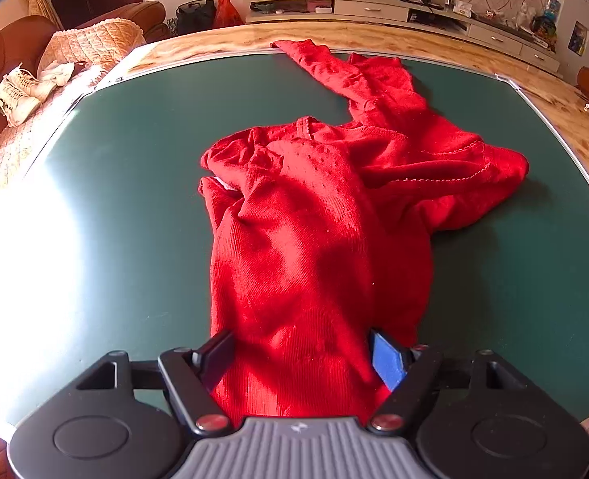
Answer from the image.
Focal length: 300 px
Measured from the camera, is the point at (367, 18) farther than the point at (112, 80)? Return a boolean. True
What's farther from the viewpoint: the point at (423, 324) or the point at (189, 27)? point at (189, 27)
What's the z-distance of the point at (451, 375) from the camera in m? 0.077
